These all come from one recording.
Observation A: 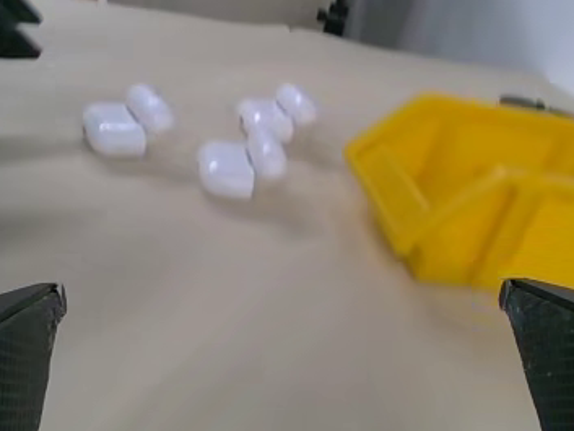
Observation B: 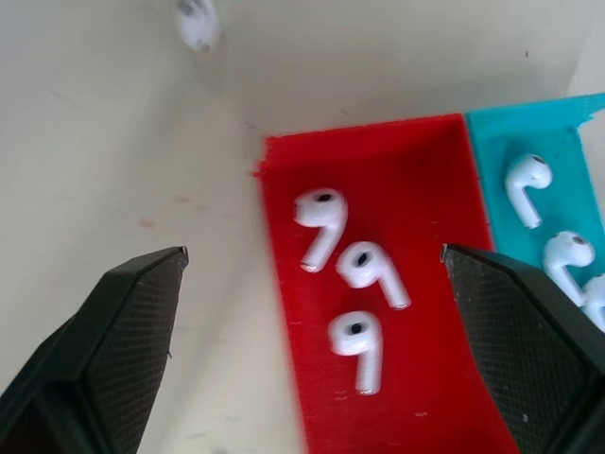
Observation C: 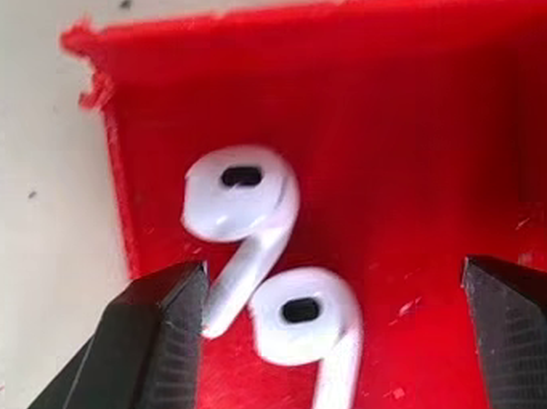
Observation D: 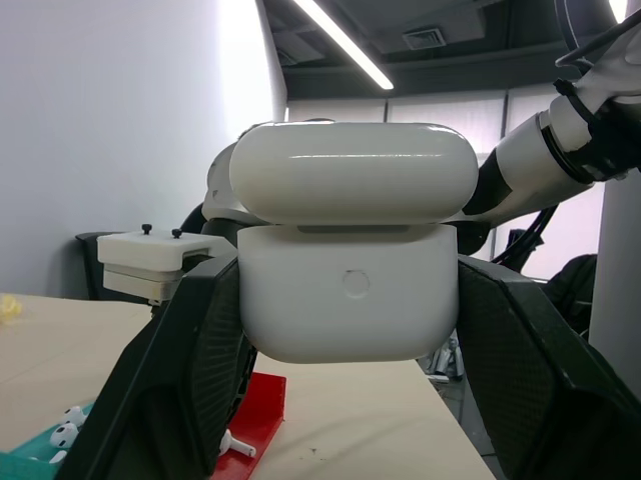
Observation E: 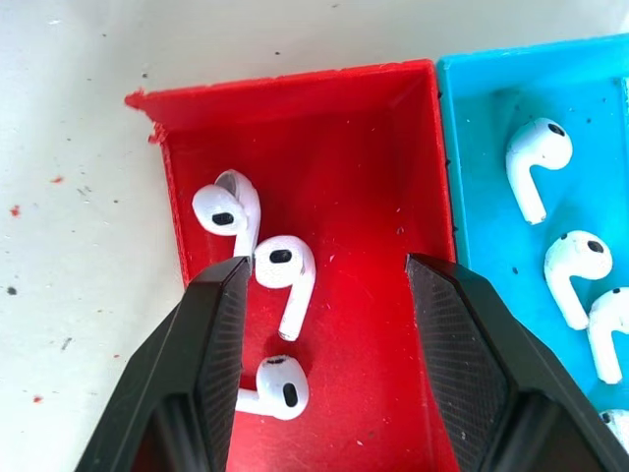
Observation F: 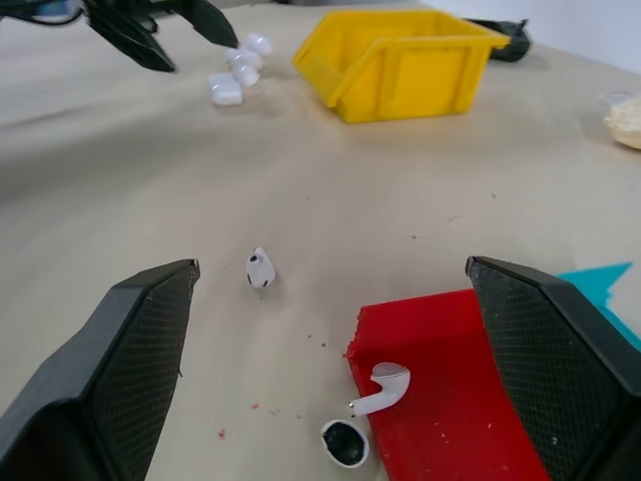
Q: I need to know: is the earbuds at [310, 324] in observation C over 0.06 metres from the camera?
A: Yep.
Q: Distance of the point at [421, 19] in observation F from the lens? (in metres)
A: Relative to the camera, the point at [421, 19] in observation F sits at a depth of 0.462 metres.
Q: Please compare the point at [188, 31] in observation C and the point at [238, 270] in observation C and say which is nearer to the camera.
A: Out of the point at [188, 31] in observation C and the point at [238, 270] in observation C, closest to the camera is the point at [188, 31] in observation C.
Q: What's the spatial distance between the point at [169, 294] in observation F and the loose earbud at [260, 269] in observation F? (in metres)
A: Going straight from the point at [169, 294] in observation F to the loose earbud at [260, 269] in observation F covers 0.146 metres.
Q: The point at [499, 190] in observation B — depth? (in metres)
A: From where the picture was taken, the point at [499, 190] in observation B is about 0.168 metres away.
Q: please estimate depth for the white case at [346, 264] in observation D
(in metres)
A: The white case at [346, 264] in observation D sits 0.085 metres from the camera.
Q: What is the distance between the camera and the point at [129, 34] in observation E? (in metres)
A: From the lens, the point at [129, 34] in observation E is about 0.124 metres away.
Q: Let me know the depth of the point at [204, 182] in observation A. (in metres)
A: The camera sees the point at [204, 182] in observation A at a depth of 0.408 metres.
